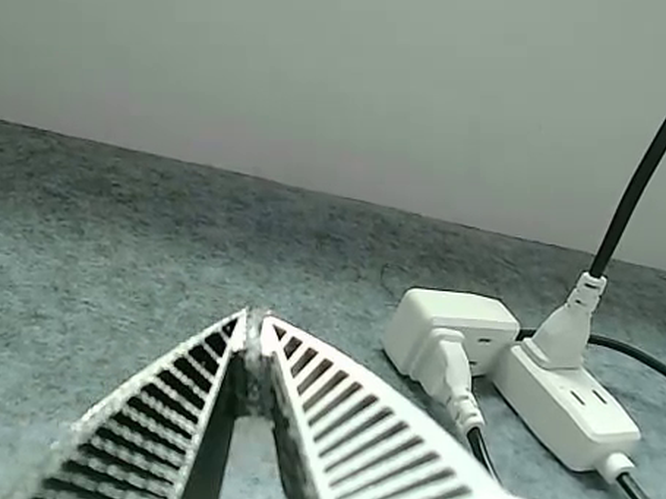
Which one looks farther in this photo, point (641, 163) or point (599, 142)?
point (599, 142)

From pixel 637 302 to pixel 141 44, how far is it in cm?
31.4

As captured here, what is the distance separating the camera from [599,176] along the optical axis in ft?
1.398

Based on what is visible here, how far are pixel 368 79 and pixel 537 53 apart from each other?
0.319 feet

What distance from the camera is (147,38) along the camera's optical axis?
1.059 feet

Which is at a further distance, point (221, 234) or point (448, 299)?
point (221, 234)

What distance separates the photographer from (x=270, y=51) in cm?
34.0

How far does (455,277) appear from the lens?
0.344 metres

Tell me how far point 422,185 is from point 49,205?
0.713ft

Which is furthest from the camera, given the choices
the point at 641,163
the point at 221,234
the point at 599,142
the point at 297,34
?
the point at 599,142

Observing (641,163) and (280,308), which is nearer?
(641,163)

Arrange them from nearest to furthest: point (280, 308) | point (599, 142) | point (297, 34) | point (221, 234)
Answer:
point (280, 308), point (221, 234), point (297, 34), point (599, 142)

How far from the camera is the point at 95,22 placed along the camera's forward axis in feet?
1.030

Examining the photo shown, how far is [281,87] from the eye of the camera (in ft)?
1.152

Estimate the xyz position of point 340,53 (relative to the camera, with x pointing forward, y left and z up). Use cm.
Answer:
(34.9, -0.4, 10.4)

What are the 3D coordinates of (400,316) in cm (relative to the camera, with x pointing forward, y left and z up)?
(25.2, -2.5, -2.5)

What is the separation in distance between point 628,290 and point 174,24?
1.000ft

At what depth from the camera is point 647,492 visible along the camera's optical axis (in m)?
0.243

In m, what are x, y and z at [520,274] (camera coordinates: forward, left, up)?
(0.377, -0.104, -0.014)

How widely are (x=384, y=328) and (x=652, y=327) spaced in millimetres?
184

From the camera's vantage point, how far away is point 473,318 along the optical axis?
24.9 centimetres

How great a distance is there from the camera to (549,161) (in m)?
0.412

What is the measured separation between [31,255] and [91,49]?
0.435ft
